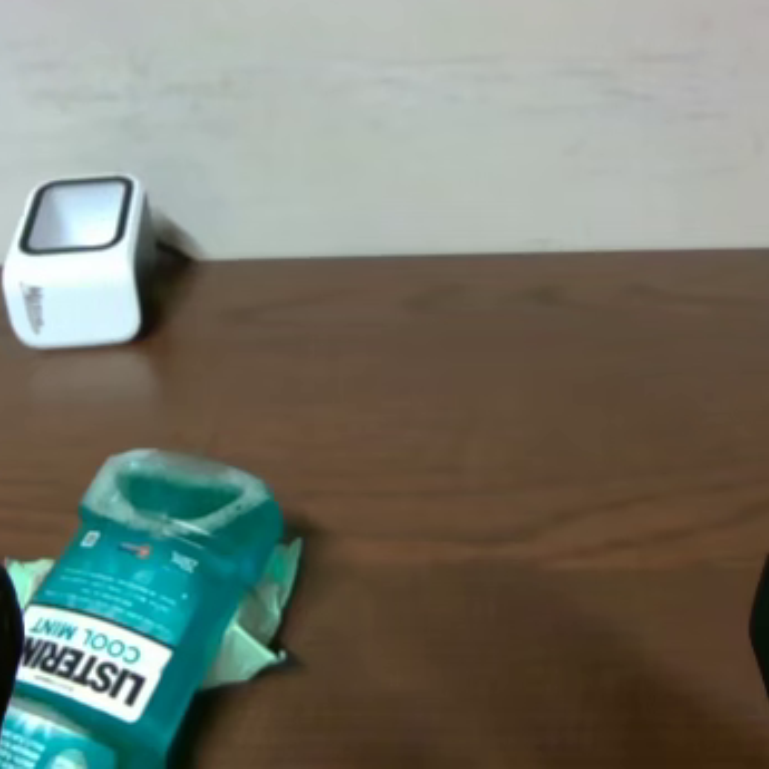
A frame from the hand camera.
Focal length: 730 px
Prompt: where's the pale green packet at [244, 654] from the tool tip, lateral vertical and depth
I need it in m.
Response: Move the gripper 0.046 m to the left, 0.125 m down and 0.114 m forward.

